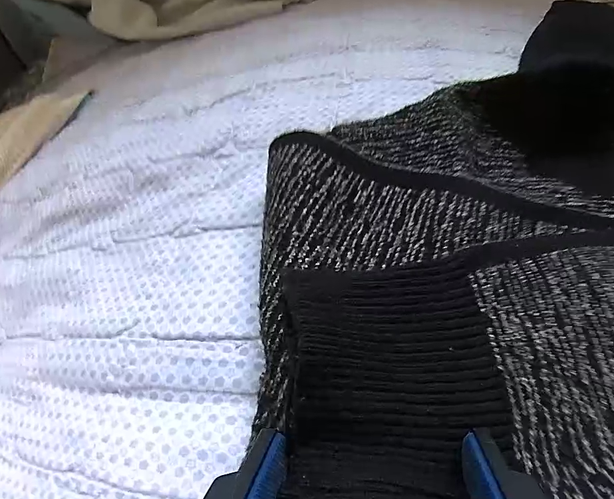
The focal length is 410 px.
- black ribbed cuff pixel: (390, 362)
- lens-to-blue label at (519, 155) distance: Not in this picture
